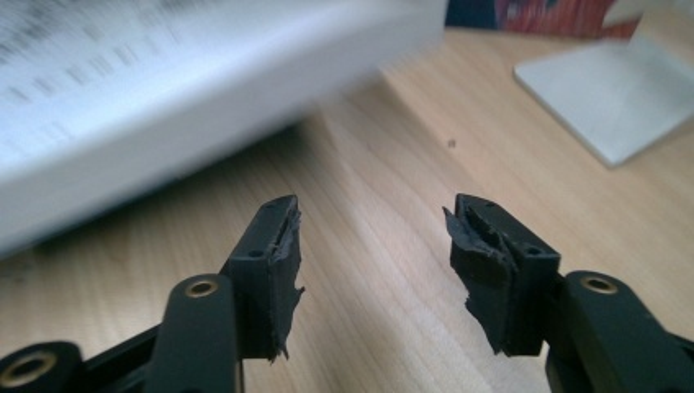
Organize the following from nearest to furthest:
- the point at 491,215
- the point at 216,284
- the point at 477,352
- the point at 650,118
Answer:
the point at 216,284 → the point at 491,215 → the point at 477,352 → the point at 650,118

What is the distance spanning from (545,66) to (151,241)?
24.5 centimetres

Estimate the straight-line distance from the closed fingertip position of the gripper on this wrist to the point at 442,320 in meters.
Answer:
0.051

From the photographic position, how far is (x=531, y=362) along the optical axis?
0.122m

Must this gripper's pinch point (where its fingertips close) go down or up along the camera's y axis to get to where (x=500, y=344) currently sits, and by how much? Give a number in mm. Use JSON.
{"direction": "down", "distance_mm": 25}

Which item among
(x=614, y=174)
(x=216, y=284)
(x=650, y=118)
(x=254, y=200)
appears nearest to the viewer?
(x=216, y=284)

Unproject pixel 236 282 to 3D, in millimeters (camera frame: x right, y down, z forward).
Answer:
(-21, 16, 68)

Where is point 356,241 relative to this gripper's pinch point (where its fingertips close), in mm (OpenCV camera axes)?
(-5, 12, 33)

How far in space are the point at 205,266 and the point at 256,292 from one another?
0.074 meters

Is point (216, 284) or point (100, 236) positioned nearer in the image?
point (216, 284)

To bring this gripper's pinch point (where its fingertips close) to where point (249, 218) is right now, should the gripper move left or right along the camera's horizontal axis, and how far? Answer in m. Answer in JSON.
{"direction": "left", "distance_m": 0.048}

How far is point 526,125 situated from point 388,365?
150mm

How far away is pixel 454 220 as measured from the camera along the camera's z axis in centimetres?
9.8

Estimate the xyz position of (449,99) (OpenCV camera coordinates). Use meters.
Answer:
(0.058, -0.055, 0.202)

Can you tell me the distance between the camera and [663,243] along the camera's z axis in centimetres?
16.3

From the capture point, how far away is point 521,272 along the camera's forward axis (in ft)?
0.225

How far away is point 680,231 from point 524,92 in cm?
10.5

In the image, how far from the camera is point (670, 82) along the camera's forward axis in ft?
0.765

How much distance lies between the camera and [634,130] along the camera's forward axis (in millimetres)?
202

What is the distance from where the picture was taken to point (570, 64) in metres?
0.232

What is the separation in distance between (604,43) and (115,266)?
32.6 centimetres

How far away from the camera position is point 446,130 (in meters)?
0.187

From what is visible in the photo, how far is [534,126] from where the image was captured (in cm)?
19.7

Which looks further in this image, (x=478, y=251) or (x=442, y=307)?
(x=442, y=307)

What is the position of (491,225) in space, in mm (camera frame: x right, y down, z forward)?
(33, 7, 82)

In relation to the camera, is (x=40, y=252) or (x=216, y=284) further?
(x=40, y=252)
